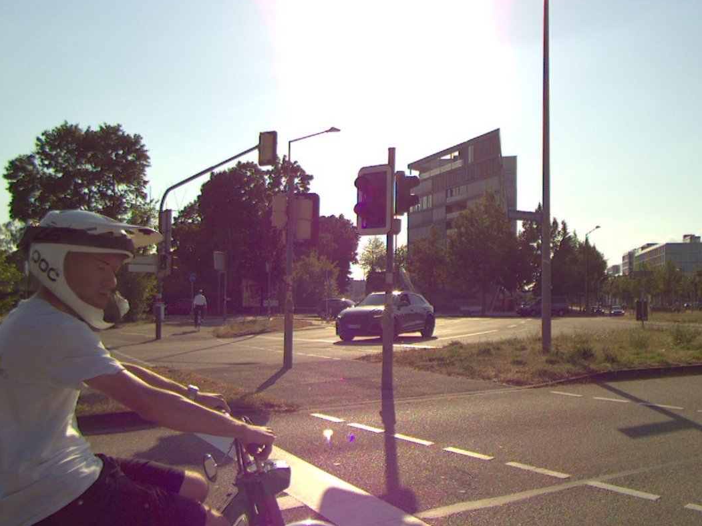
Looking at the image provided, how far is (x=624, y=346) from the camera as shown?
45.5ft

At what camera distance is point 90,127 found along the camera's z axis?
71.8m

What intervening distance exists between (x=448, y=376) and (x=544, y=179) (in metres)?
5.91

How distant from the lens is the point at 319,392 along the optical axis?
8.88 m

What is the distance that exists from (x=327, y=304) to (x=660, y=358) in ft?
110

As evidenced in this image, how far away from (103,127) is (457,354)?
220ft

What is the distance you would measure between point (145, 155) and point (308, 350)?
65456mm

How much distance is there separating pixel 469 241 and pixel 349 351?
56689 millimetres

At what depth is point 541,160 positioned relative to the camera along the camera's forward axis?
14.3 metres

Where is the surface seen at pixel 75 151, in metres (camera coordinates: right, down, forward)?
(-28.37, -11.06, 68.20)

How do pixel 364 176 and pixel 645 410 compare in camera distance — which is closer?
pixel 645 410

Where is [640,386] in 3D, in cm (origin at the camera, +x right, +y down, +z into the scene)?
(430, 176, 972)

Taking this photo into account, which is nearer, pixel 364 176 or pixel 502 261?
pixel 364 176

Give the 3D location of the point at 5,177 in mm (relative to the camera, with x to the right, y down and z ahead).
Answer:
(-37508, -8944, 71787)

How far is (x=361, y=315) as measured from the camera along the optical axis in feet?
71.5

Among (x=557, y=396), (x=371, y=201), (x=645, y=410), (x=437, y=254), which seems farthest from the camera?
(x=437, y=254)

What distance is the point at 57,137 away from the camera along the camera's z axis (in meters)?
69.0

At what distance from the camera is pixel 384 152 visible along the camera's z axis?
390 inches

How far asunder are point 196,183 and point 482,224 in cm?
3122

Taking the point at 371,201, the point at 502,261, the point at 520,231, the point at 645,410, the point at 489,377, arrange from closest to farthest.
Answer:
the point at 645,410
the point at 371,201
the point at 489,377
the point at 502,261
the point at 520,231

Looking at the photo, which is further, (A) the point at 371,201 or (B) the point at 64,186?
(B) the point at 64,186

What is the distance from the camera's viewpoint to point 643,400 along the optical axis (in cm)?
834

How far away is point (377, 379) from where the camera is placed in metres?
9.90
